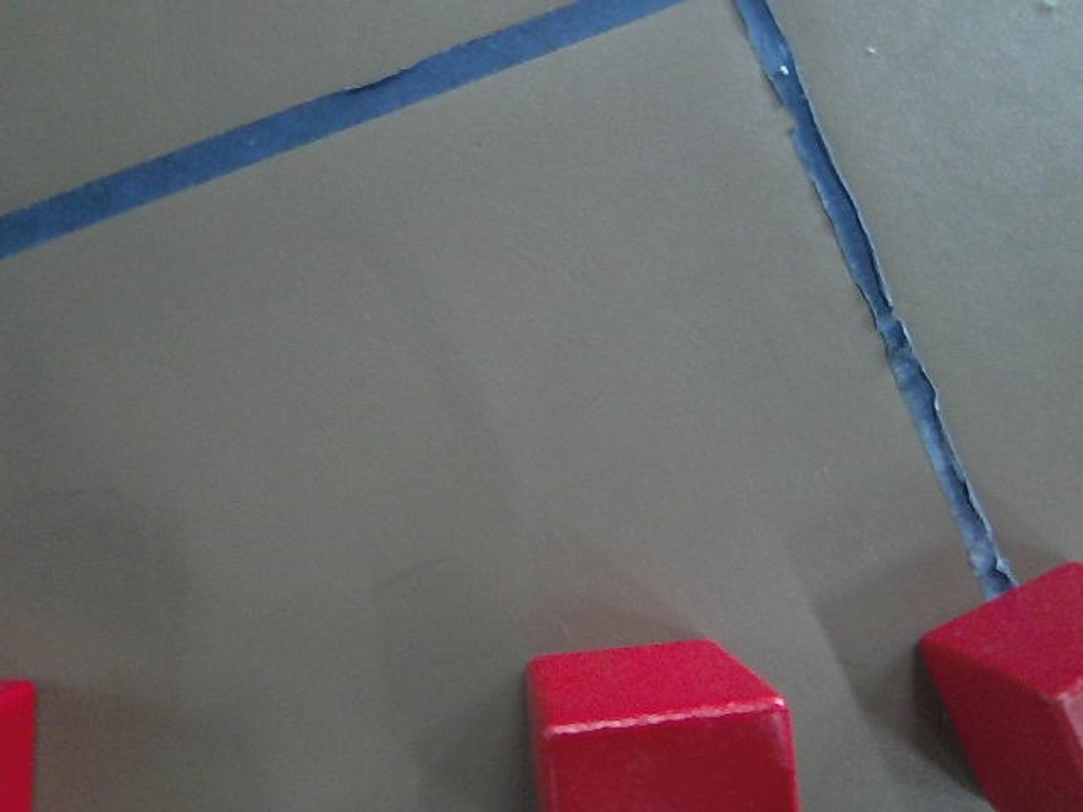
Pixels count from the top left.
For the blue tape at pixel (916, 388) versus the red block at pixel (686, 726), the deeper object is the blue tape.
